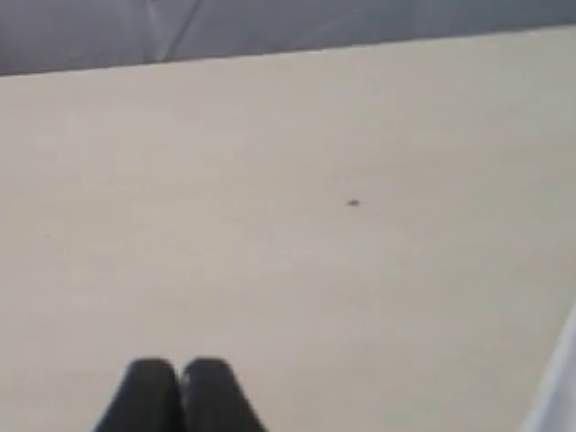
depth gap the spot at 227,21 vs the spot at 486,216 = 25 centimetres
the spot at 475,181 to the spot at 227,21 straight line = 32 centimetres
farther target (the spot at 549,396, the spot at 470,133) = the spot at 470,133
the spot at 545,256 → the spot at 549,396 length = 11 centimetres
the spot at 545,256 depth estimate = 53 centimetres
